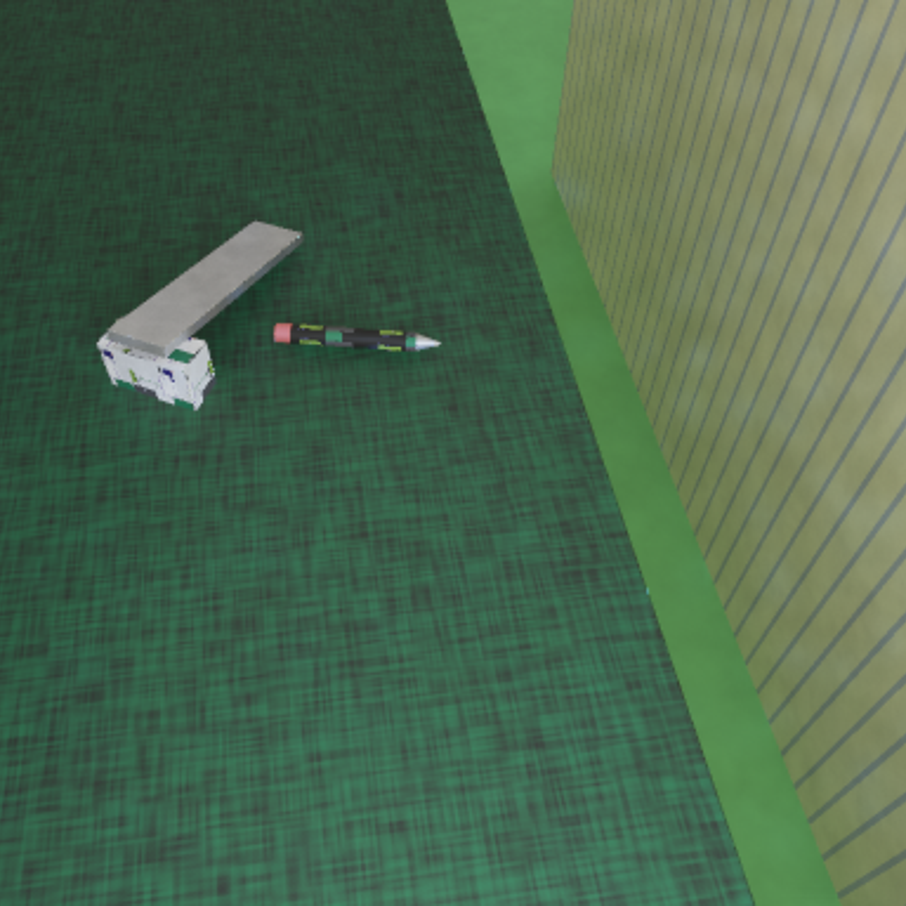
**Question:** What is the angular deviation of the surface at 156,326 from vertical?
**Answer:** Around 76 degrees.

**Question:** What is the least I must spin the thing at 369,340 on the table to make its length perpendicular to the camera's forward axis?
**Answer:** Around 5 degrees.

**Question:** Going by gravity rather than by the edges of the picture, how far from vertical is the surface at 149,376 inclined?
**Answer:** Around 0 degrees.

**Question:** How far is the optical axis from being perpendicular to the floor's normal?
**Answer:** Around 52 degrees.

